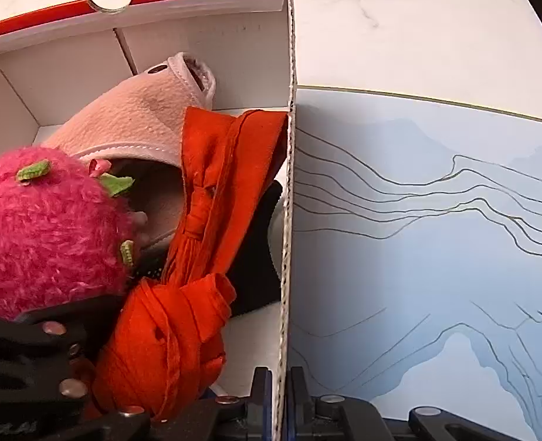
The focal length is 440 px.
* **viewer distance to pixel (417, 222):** 22.0 centimeters
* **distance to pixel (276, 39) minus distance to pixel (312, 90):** -6.0 centimeters
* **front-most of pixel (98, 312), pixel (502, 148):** pixel (98, 312)
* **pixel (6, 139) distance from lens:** 24.9 centimeters
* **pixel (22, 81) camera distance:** 23.3 centimeters
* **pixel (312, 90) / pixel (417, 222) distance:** 11.2 centimeters
